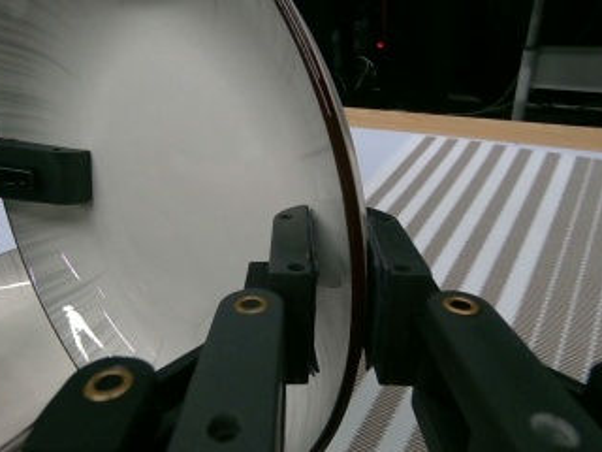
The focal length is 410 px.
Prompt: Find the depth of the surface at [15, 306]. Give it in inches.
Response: Roughly 11.7 inches

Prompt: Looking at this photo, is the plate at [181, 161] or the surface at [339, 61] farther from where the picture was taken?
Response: The surface at [339, 61]

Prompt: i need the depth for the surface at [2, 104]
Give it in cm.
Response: Roughly 16.6 centimetres

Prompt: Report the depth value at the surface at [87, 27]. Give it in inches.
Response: Roughly 5.6 inches

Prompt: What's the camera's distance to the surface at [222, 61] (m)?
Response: Roughly 0.116 metres

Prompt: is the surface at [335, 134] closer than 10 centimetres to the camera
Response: Yep

